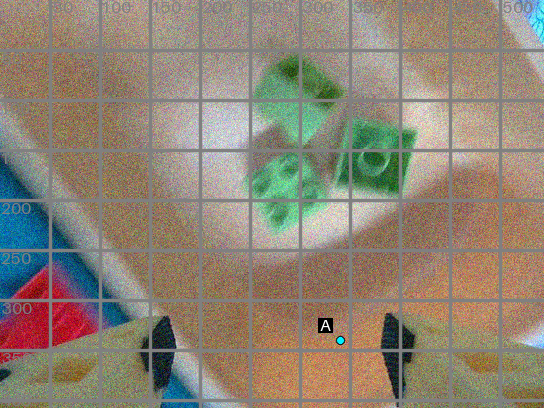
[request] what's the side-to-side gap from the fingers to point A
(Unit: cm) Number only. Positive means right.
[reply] 3.4
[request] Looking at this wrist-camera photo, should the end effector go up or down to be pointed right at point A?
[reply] down
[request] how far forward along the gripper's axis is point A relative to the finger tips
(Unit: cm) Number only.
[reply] 5.7
